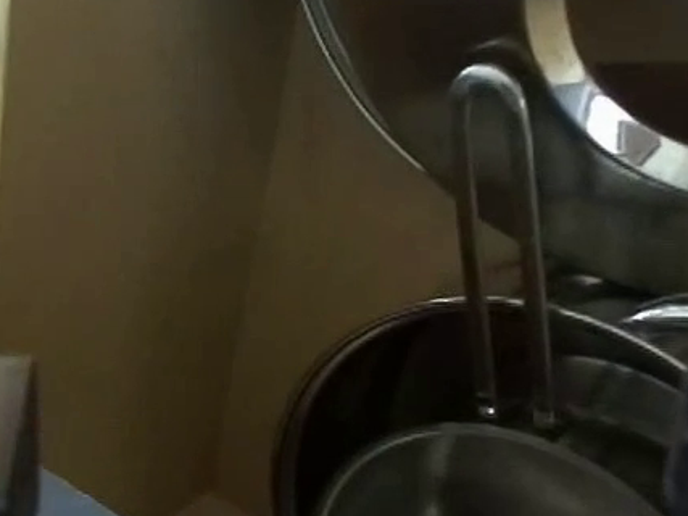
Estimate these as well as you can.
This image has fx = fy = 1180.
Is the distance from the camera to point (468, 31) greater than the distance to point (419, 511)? No
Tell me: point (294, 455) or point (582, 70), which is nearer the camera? Point (582, 70)
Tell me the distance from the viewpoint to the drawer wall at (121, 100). Roughly 18.0 in
